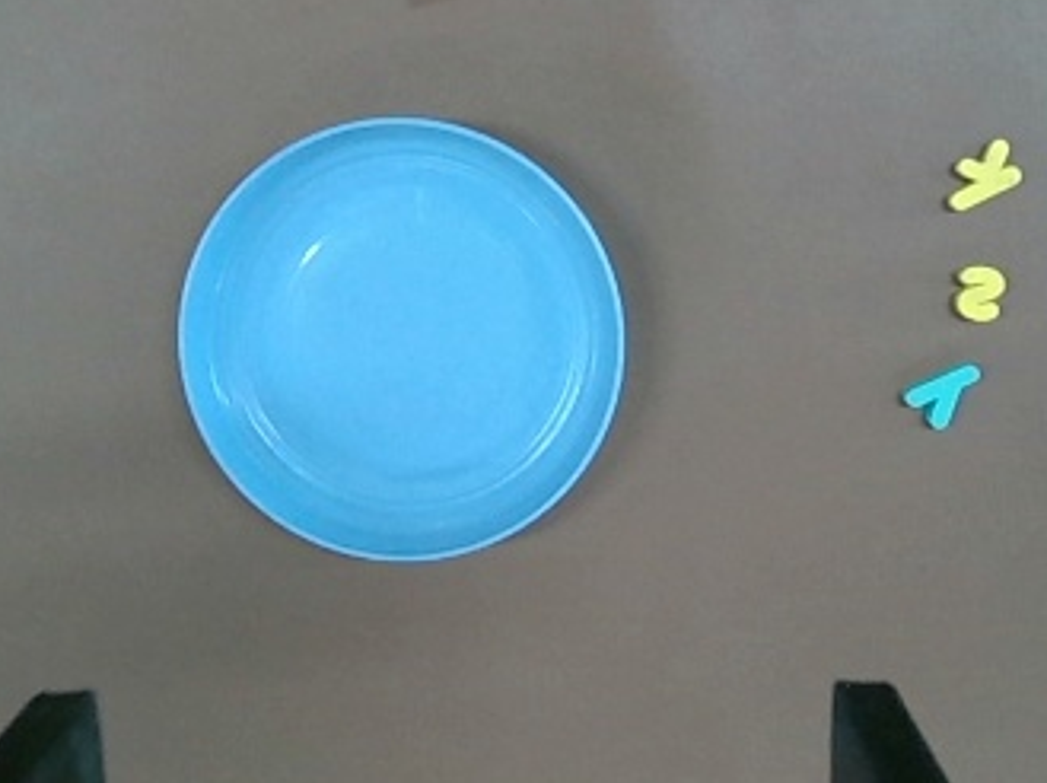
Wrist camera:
Q1. Teleop here, how wide is the blue plate seen at (402, 316) so I can set the jaws?
(A) 19 millimetres (B) 198 millimetres (C) 90 millimetres (D) 41 millimetres
A1. (B)

